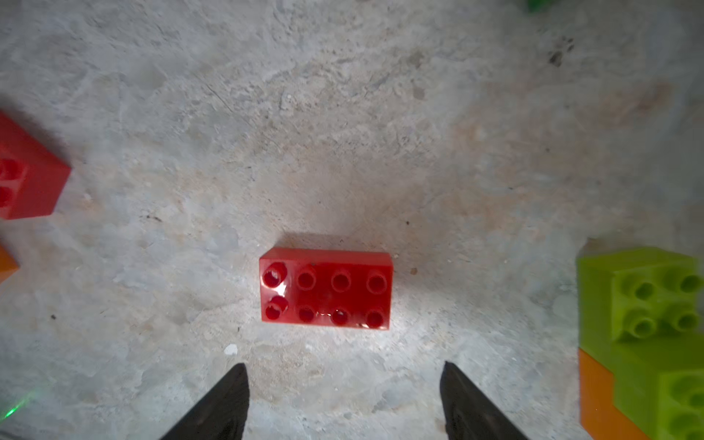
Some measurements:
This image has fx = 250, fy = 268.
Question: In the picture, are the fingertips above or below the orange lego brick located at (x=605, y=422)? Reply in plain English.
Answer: In the picture, the fingertips are above the orange lego brick located at (x=605, y=422).

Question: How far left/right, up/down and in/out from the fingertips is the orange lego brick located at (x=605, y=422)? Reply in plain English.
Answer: The move is 13.3 centimetres to the right, 4.8 centimetres down and 1.0 centimetres forward.

